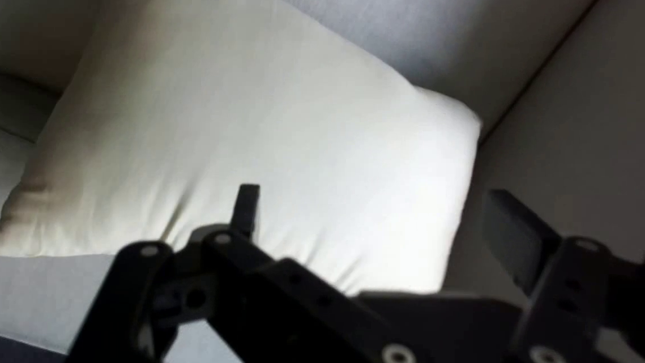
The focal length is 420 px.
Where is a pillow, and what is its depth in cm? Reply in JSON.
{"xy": [223, 97], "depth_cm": 30.6}
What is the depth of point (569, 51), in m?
0.474
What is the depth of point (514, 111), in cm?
51.0
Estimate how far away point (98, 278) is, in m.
0.443
